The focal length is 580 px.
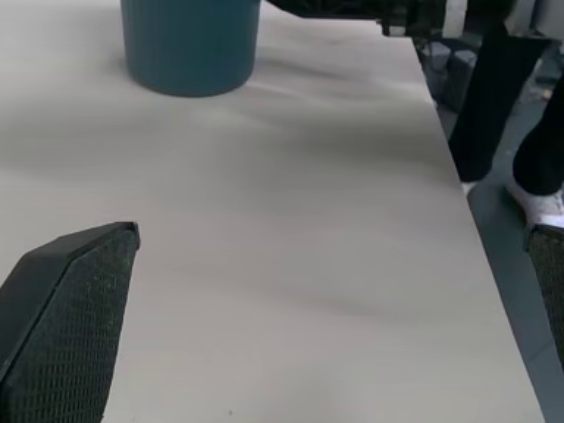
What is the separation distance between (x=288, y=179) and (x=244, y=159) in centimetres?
2.5

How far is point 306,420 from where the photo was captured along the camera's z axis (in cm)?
17.2

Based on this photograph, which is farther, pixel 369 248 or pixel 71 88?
pixel 71 88

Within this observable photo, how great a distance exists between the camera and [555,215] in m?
1.386

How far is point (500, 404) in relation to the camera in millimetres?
186

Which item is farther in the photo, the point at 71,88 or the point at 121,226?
the point at 71,88

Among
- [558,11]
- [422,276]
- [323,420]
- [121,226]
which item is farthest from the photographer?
[558,11]

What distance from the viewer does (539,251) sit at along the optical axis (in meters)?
0.097

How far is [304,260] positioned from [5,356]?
170mm

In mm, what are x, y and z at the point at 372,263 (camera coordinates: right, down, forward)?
(36, 21, 231)

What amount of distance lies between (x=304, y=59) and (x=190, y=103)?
0.097m

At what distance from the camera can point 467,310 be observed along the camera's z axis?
0.714 feet

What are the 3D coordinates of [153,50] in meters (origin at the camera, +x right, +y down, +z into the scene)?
(-0.068, -0.085, 0.303)

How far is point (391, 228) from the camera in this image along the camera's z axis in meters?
0.251

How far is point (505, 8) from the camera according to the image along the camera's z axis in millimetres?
306

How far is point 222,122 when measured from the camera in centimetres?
30.4

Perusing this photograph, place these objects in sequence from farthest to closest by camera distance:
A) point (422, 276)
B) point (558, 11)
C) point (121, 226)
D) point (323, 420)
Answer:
point (558, 11) > point (422, 276) > point (323, 420) > point (121, 226)

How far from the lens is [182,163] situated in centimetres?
27.1

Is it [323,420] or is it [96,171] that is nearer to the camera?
[323,420]

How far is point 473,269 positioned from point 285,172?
95 mm

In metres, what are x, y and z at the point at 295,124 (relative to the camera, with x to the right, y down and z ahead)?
(0.007, -0.047, 0.310)

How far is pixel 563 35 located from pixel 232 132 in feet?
0.598

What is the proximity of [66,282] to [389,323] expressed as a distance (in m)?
0.152
